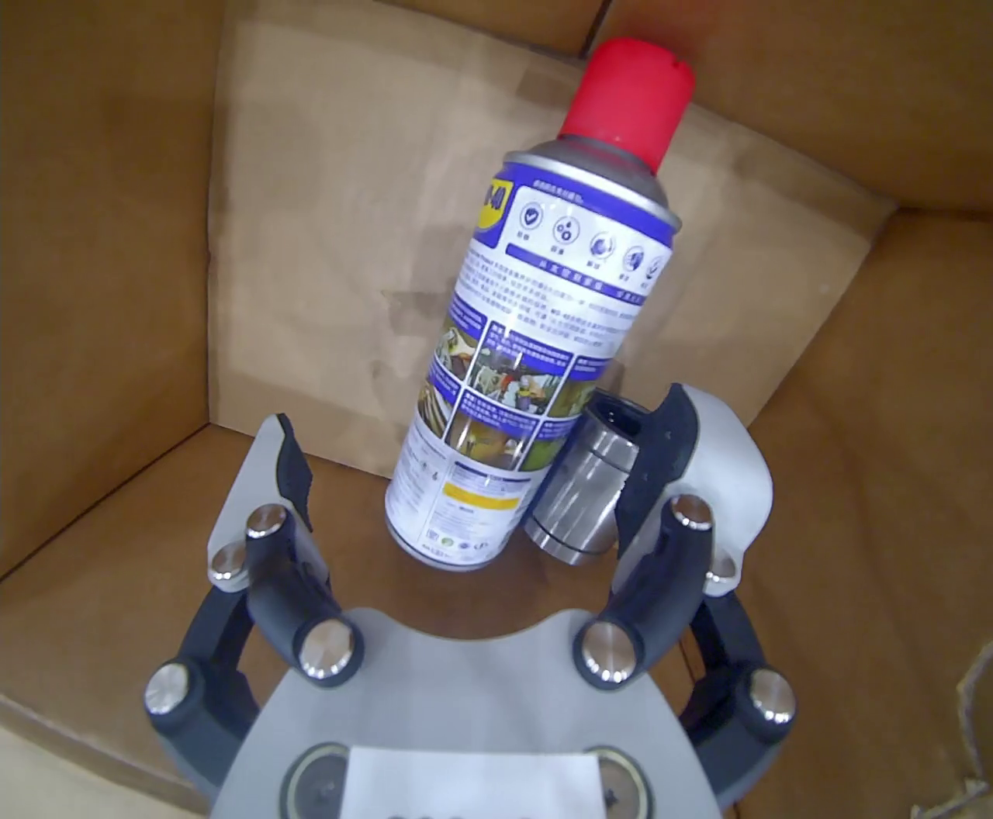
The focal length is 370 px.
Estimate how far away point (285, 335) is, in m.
0.190
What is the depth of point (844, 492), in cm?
13.8
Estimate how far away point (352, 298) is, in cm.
17.8
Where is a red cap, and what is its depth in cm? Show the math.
Position in the image: (629, 104)
Edge pixels: (612, 143), (654, 45)
Apparent size = sqrt((654 - 612)**2 + (143 - 45)**2) = 107 px
True size ~ 2.9 cm
Depth = focal length * true size / apparent size = 370 * 2.9 / 107 = 10.0 cm
